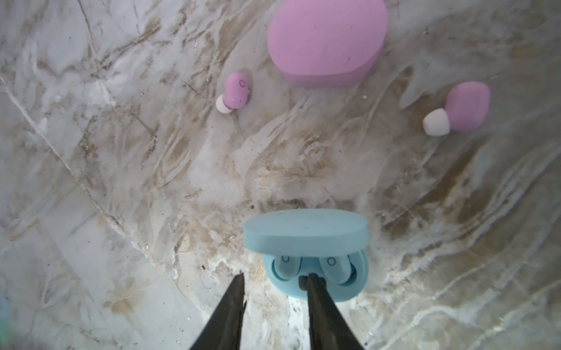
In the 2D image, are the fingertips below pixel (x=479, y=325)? no
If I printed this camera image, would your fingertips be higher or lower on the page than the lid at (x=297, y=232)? lower
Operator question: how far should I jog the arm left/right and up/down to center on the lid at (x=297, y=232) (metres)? 0.010 right; 0.032 up
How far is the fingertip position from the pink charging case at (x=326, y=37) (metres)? 0.116
